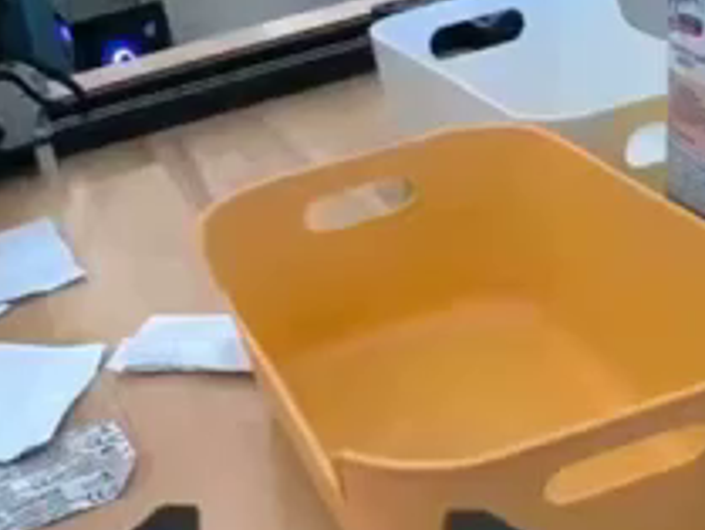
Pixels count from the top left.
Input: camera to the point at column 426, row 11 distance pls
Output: About 620 mm
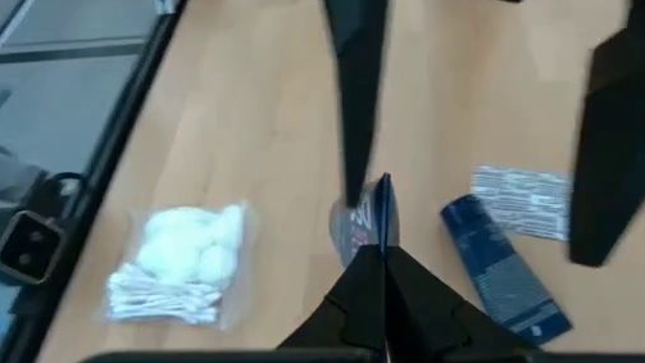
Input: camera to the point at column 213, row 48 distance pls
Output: About 458 mm
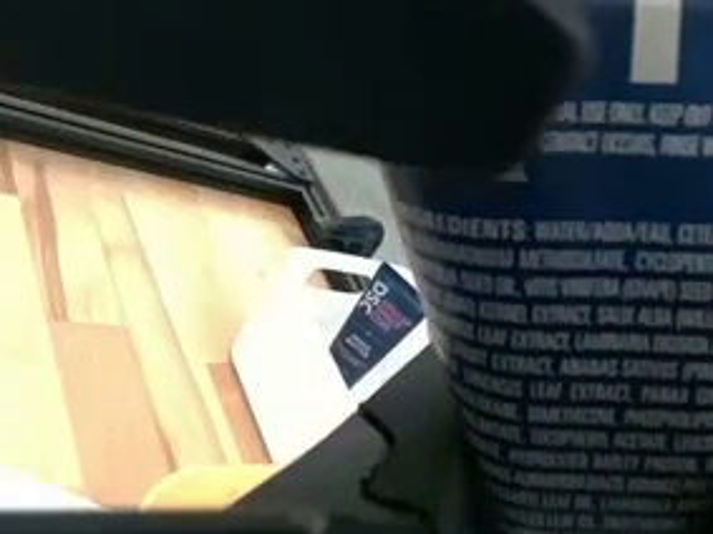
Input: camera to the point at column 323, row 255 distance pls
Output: About 554 mm
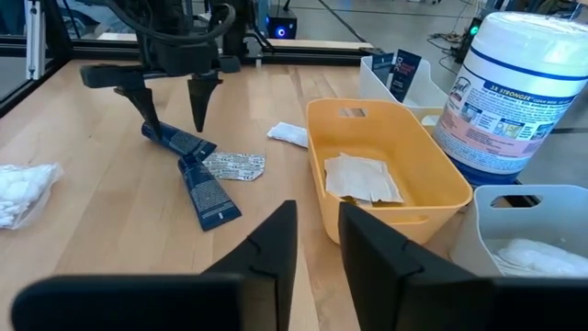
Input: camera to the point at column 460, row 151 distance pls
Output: About 333 mm
